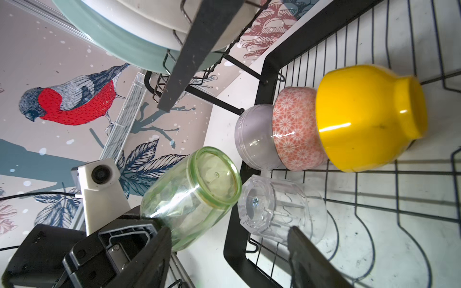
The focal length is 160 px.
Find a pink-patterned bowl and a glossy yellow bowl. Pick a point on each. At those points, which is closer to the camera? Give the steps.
Pink-patterned bowl: pixel (301, 153), depth ≈ 19.5 cm
Glossy yellow bowl: pixel (370, 104), depth ≈ 13.6 cm
Comparison: 13.6 < 19.5
Closer: glossy yellow bowl
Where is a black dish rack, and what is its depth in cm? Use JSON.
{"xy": [319, 47], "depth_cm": 33.3}
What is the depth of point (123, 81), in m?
0.723
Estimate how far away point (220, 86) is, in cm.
82.6
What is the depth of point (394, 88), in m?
0.135
